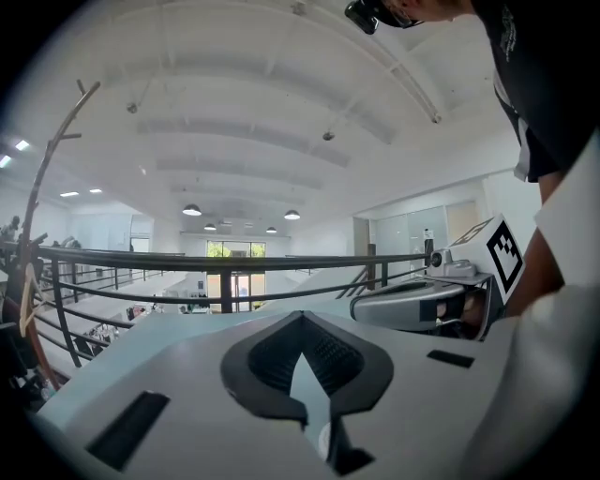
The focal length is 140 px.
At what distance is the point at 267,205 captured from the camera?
18.820 ft

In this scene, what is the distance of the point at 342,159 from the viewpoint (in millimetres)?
3643

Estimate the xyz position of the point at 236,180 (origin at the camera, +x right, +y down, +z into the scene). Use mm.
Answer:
(-2084, -1975, 4263)

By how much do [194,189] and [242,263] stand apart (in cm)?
507.7

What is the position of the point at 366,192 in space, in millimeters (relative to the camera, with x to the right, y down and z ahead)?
(1780, -1277, 3503)

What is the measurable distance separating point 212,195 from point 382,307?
5.783 m

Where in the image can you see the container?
(322, 441)

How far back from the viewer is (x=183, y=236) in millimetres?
5351

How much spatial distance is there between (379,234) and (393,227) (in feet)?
1.986

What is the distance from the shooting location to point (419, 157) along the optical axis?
2.232 m

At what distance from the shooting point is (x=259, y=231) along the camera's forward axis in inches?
262.84

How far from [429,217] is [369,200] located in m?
2.111

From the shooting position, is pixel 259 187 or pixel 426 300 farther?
pixel 259 187

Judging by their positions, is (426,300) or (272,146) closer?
(426,300)

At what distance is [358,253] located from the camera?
4.507m

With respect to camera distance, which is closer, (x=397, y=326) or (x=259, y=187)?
(x=397, y=326)

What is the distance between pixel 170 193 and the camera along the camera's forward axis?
3979 mm

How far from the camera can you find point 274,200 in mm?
5198
